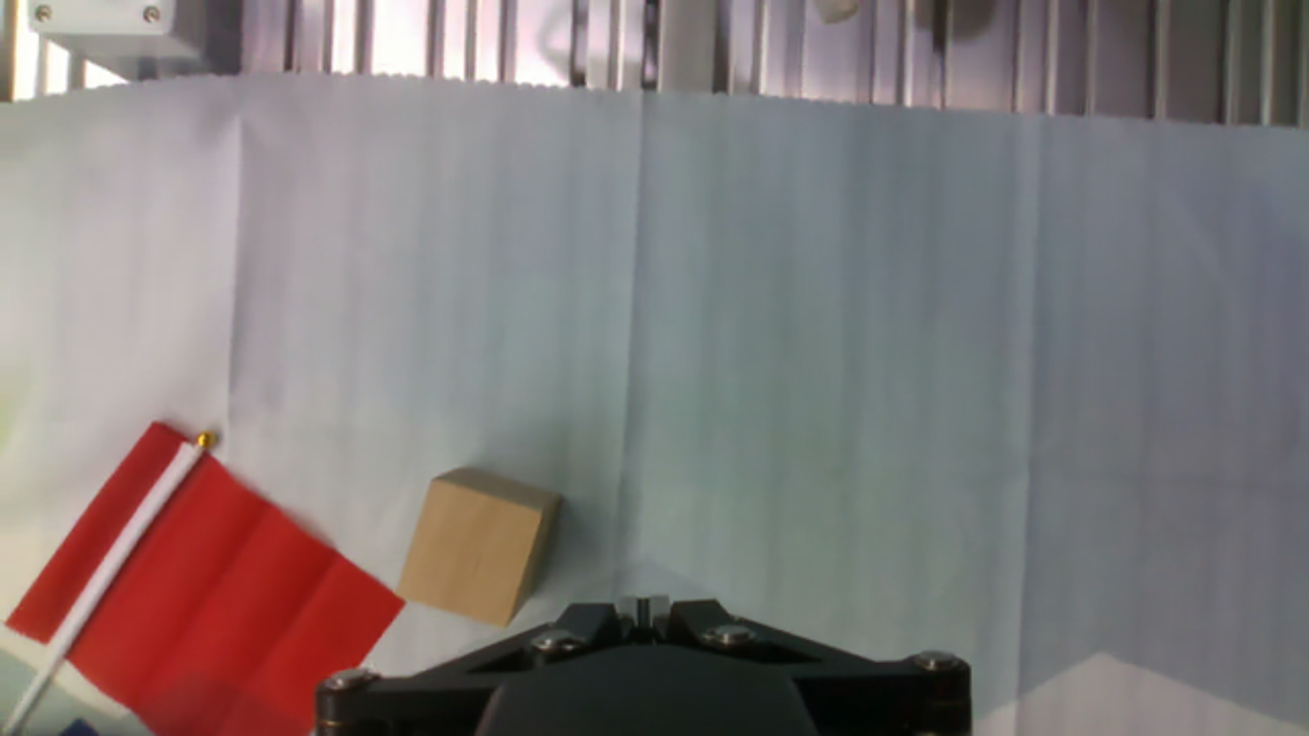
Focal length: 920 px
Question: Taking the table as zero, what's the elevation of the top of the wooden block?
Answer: 6 cm

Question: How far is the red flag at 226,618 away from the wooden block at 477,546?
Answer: 17 cm

